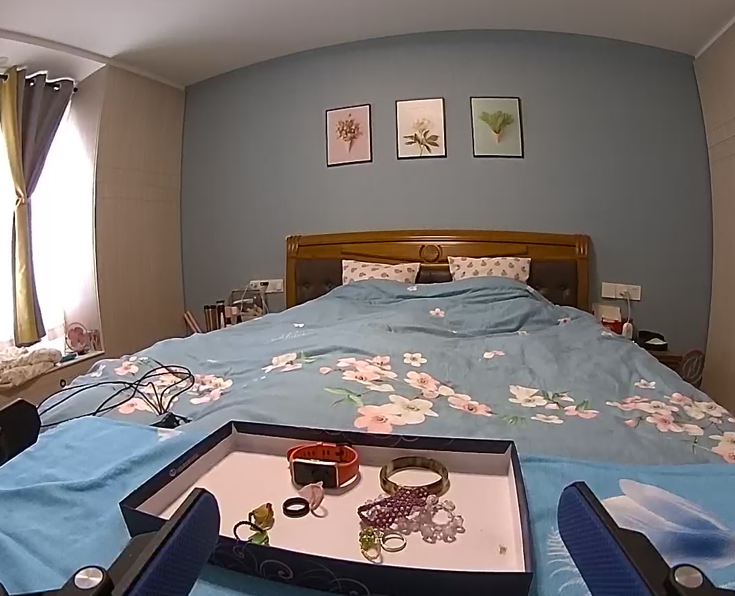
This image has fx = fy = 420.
<question>Is the dark blue tray at (315, 573) more distant from the camera than 0.4 feet?</question>
<answer>Yep.</answer>
<question>Need to know if pixel (185, 352) is further from the camera than pixel (588, 141).</question>
<answer>Nope.</answer>
<question>For my depth test, please say which of pixel (545, 396) and pixel (161, 158) is the farther object.</question>
<answer>Pixel (161, 158).</answer>
<question>What is the distance between the camera and pixel (239, 353), in feet?</question>
<answer>Around 4.0 feet.</answer>
<question>distance camera pixel (174, 282)
Use feet.</question>
<answer>Around 9.5 feet.</answer>
<question>Please tell me the depth of pixel (197, 187) as seen from the camera. Use feet.</question>
<answer>Around 9.5 feet.</answer>
